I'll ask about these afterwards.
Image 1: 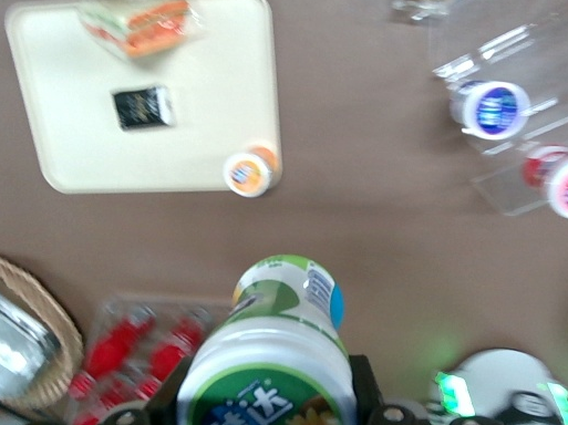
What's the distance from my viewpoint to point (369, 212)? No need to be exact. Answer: Approx. 63 centimetres
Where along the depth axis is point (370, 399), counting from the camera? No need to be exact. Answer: Approx. 11 centimetres
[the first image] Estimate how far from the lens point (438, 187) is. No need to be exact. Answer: Approx. 60 centimetres
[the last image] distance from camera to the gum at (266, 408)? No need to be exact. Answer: Approx. 12 centimetres
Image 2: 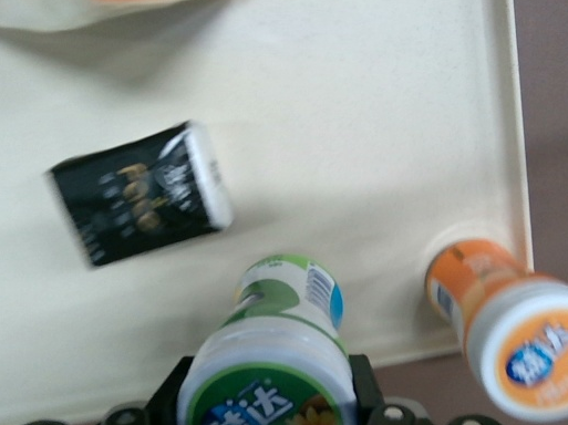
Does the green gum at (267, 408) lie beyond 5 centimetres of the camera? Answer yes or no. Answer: Yes
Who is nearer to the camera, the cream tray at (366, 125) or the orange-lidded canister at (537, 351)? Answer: The orange-lidded canister
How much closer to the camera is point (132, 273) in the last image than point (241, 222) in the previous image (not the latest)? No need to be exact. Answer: 42 centimetres
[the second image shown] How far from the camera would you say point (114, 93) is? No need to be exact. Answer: Approx. 22 centimetres
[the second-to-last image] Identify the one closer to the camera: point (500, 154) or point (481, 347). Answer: Point (500, 154)
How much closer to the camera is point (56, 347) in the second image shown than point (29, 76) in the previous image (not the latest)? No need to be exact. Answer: 39 centimetres
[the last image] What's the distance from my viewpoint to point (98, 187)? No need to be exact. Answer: Approx. 20 centimetres
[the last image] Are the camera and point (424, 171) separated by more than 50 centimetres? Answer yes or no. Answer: No
